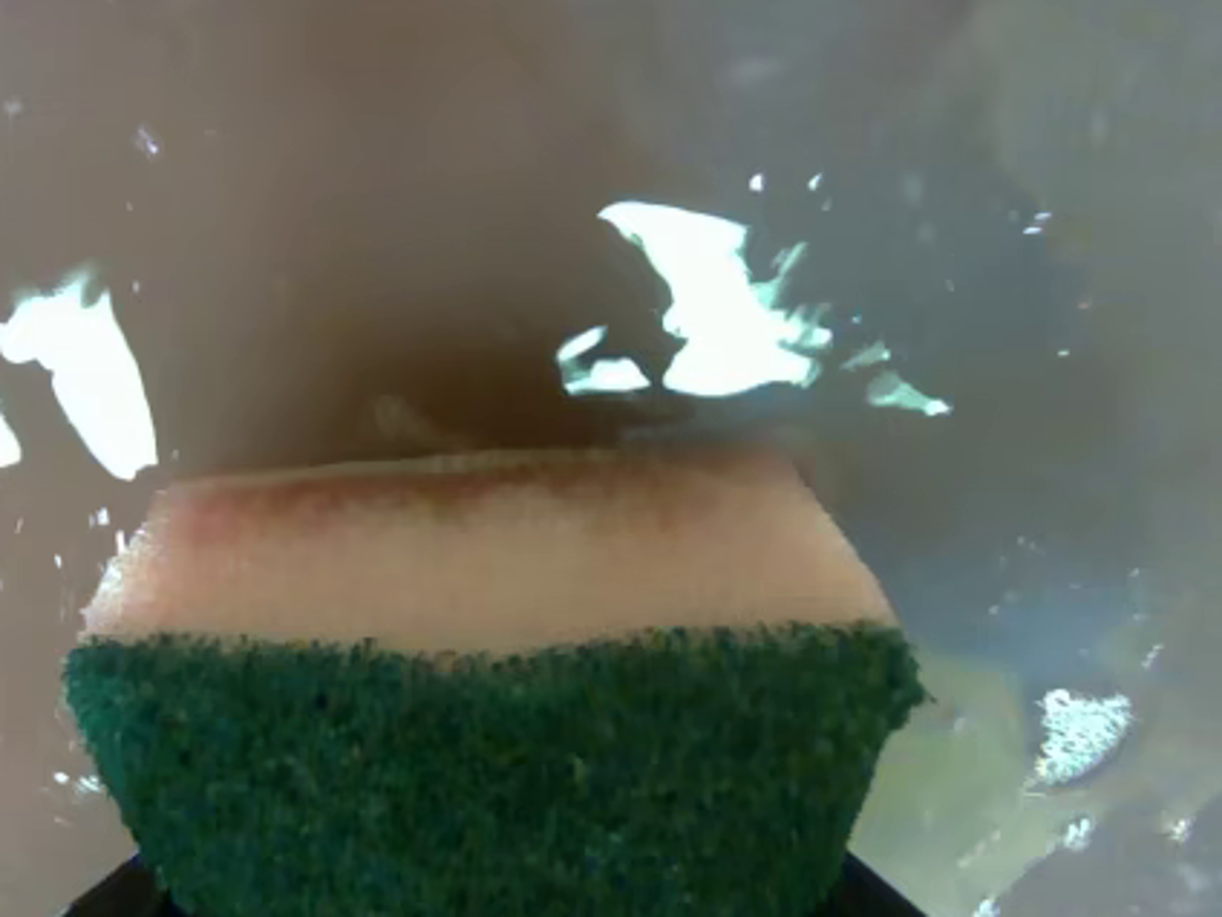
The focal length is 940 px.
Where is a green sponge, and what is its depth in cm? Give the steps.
Location: (476, 834)
Endpoints: (130, 830), (850, 819)
Apparent size = sqrt((850 - 130)^2 + (830 - 819)^2) = 720 px
Actual size: about 4.9 cm
Depth = focal length * actual size / apparent size = 940 * 4.9 / 720 = 6.4 cm
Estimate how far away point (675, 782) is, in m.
0.06
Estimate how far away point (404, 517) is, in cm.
7.0
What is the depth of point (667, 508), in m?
0.07
